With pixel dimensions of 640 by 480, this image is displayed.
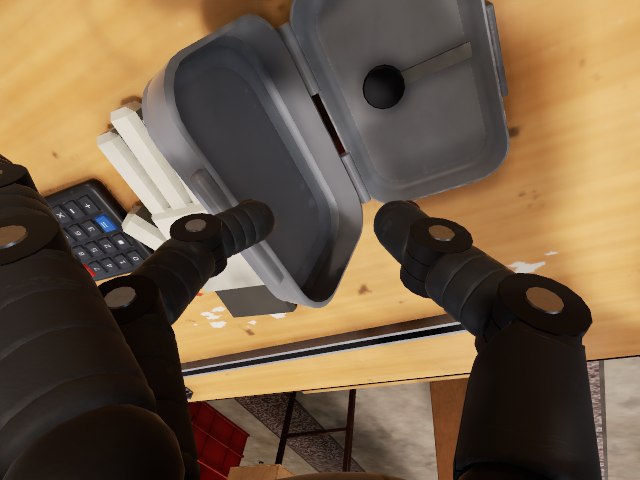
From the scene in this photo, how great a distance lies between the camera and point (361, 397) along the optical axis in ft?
6.81

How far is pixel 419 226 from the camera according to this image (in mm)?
115

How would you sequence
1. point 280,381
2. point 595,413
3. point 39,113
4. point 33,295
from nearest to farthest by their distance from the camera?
point 33,295
point 39,113
point 280,381
point 595,413

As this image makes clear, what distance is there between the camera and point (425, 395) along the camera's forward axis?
1.96m

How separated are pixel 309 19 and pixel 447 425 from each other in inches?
68.66

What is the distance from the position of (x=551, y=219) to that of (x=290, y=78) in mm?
217

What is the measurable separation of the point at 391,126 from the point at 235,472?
1693 millimetres

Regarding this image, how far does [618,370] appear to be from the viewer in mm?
1578

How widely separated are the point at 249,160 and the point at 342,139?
6.6 cm

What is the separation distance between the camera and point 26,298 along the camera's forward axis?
0.05 metres

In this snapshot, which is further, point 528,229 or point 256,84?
point 528,229

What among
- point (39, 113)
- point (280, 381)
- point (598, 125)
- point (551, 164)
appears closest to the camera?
point (598, 125)

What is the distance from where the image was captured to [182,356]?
49.1cm

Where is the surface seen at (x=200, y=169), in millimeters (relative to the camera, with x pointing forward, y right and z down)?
(151, -51, -30)

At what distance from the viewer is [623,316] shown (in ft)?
1.06

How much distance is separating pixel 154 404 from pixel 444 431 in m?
1.79

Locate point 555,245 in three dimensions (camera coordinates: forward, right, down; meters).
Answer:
(0.285, 0.188, 0.004)

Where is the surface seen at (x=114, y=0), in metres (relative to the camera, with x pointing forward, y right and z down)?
(0.219, -0.126, -0.147)

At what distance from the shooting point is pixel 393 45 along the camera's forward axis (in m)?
0.21

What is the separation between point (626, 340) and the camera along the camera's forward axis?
1.122 ft

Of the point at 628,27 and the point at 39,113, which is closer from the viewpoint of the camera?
the point at 628,27

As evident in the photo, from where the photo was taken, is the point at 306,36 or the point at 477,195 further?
the point at 477,195

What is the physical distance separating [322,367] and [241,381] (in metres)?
0.14
